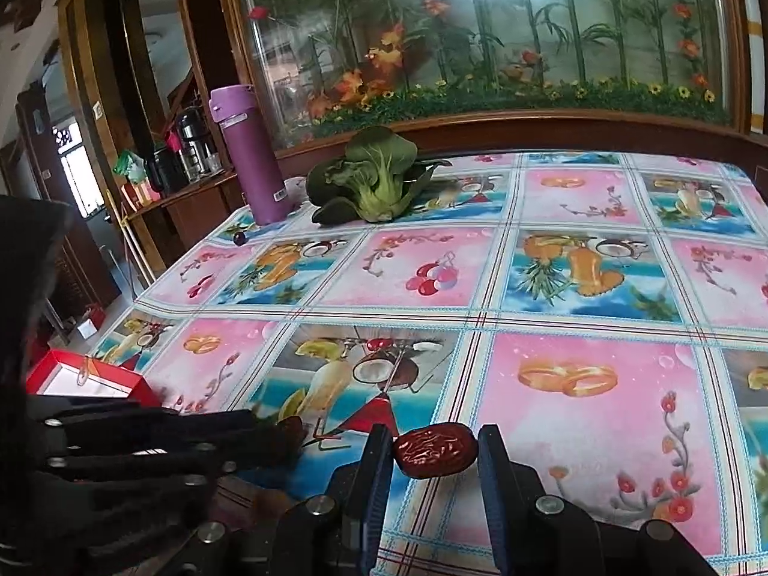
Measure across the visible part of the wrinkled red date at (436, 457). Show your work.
Real size ≈ 1.7 cm
Edge pixels: (431, 424), (440, 476)
Size in pixels = √((440 − 431)² + (476 − 424)²) = 53 px
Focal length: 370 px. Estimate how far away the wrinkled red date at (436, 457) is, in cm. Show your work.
Depth = focal length × real size ÷ size in pixels = 370 × 1.7 ÷ 53 = 11.9 cm
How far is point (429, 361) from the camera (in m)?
0.216
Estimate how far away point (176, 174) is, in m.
1.297
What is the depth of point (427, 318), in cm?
24.7
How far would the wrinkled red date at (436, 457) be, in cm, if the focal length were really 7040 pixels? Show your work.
Depth = focal length × real size ÷ size in pixels = 7040 × 1.7 ÷ 53 = 225.8 cm
